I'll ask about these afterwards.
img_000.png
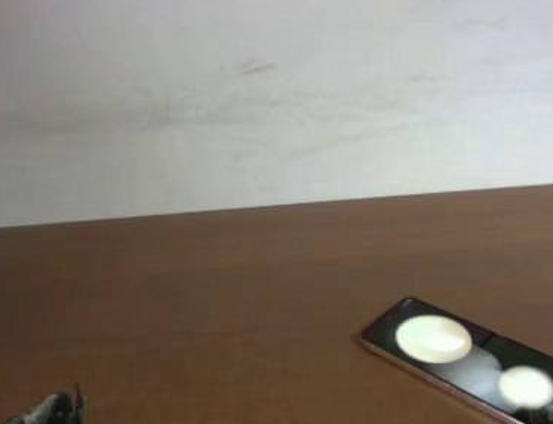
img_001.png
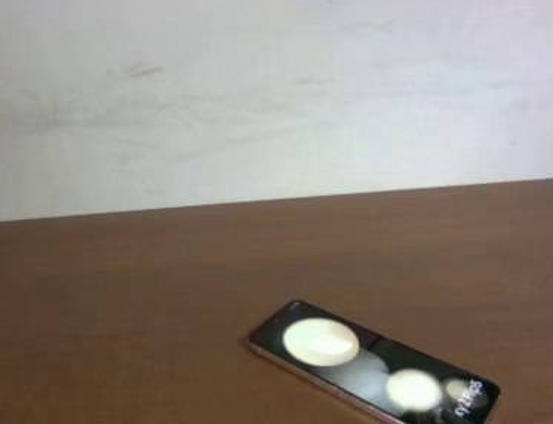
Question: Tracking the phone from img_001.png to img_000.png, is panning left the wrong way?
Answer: yes

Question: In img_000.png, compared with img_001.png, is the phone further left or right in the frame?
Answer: right

